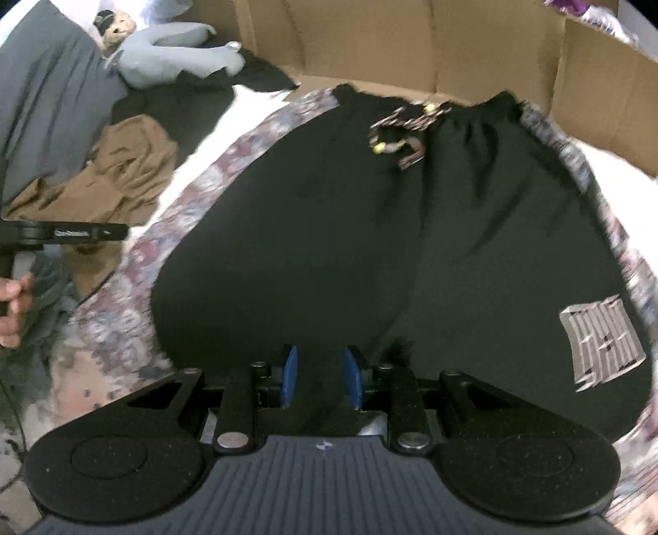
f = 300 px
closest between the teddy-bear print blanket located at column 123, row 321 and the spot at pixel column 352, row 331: The spot at pixel column 352, row 331
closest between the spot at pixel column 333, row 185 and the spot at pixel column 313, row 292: The spot at pixel column 313, row 292
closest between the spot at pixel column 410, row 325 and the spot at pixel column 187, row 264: The spot at pixel column 410, row 325
